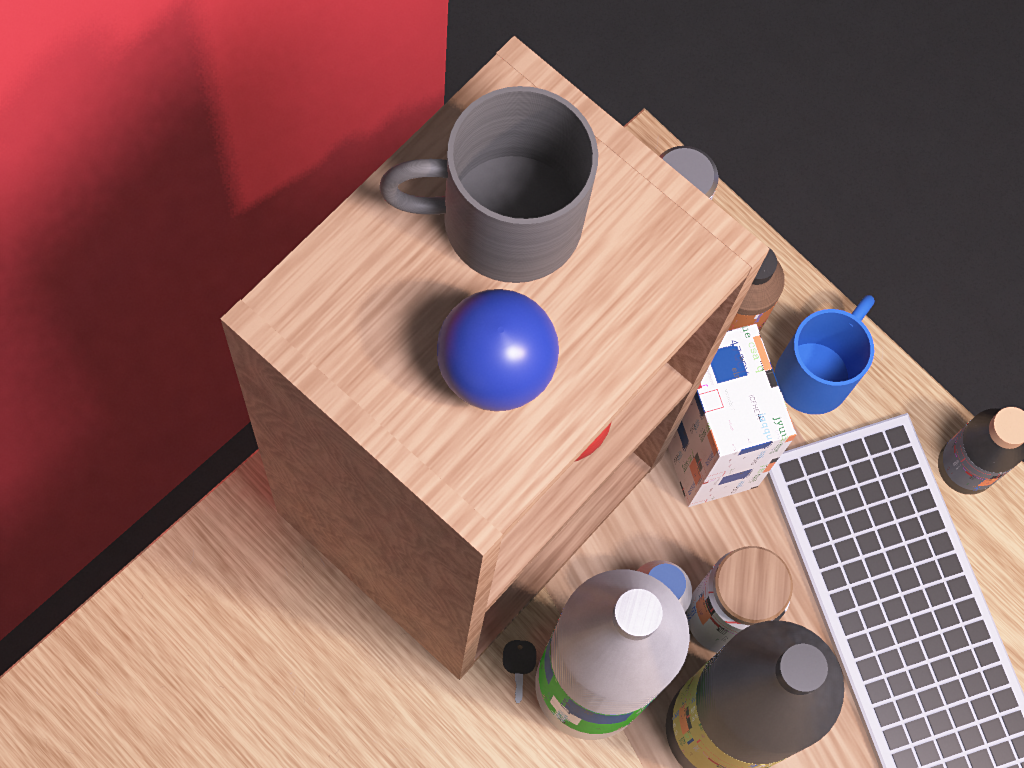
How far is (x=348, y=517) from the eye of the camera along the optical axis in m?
1.20

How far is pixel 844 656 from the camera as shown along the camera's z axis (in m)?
1.42

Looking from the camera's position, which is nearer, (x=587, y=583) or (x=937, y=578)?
(x=587, y=583)

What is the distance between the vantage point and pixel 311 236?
101.9cm

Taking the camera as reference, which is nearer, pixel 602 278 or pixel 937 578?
pixel 602 278

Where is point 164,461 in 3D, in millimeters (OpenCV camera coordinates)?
(-428, 96, 2188)

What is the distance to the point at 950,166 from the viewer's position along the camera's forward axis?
2.51 meters

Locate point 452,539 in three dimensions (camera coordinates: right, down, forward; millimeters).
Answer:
(-33, 87, 995)

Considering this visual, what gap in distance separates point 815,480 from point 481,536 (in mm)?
553

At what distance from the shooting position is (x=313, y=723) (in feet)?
4.56

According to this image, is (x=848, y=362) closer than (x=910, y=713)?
No

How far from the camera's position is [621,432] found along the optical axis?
4.025ft

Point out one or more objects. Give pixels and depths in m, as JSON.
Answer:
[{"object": "jar", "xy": [739, 595], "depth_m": 1.304}, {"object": "mug", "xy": [827, 356], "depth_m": 1.504}]

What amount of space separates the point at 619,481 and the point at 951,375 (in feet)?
3.59

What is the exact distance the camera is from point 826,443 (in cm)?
146.9

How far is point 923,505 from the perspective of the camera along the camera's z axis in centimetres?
145.4

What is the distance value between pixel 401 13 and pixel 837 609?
70.8cm

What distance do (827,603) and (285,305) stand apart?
0.61 meters
